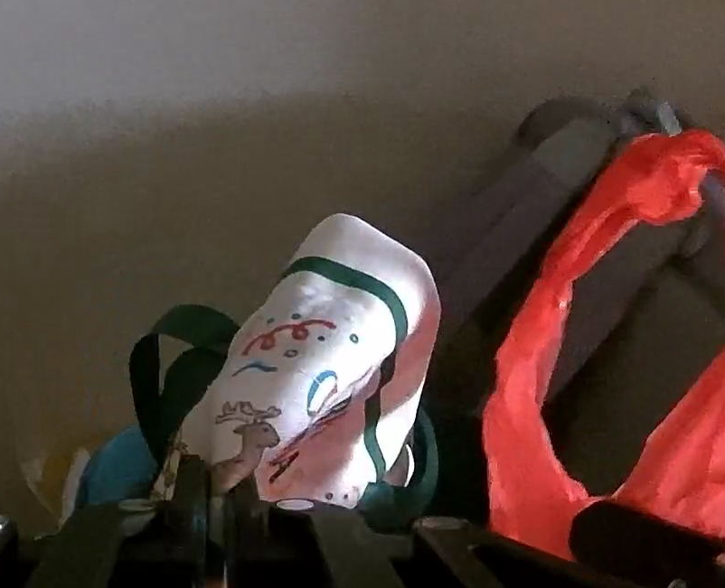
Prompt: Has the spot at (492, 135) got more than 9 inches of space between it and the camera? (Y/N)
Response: Y

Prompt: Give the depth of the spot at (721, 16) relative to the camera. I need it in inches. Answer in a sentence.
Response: The estimated depth of the spot at (721, 16) from the camera is 20.6 inches.

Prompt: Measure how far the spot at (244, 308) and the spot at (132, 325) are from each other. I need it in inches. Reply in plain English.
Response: Straight-line distance, the spot at (244, 308) to the spot at (132, 325): 4.0 inches.

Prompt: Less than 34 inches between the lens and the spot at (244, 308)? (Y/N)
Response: Y

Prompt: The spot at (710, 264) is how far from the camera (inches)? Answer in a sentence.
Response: The spot at (710, 264) is at a depth of 13.3 inches.

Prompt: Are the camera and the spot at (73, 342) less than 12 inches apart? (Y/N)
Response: N

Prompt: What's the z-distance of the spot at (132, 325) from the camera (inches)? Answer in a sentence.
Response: In this image, the depth of the spot at (132, 325) is roughly 23.1 inches.

